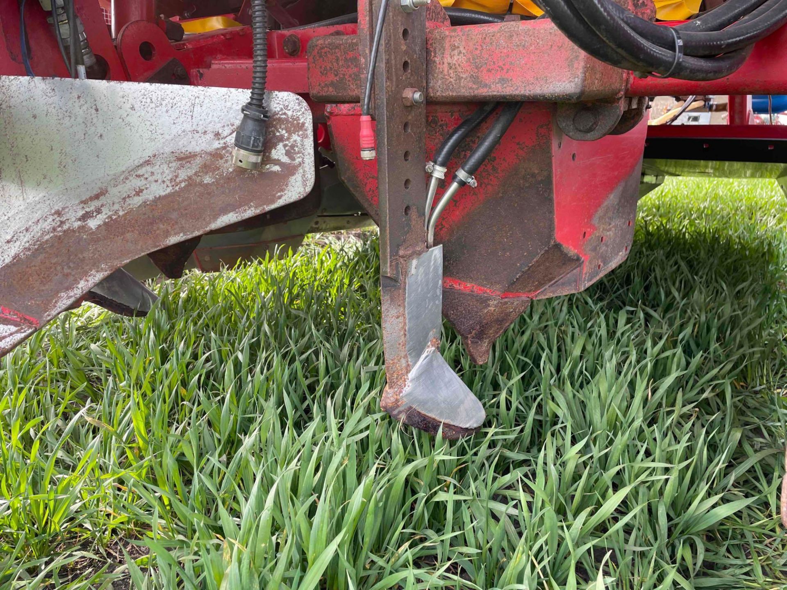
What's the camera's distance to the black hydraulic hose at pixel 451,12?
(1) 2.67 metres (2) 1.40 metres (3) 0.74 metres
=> 2
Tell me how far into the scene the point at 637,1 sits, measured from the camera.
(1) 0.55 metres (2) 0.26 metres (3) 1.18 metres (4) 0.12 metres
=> 3
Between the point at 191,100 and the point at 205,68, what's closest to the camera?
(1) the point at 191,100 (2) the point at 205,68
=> 1
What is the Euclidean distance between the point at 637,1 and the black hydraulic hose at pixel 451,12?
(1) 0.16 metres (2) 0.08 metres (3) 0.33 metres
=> 3
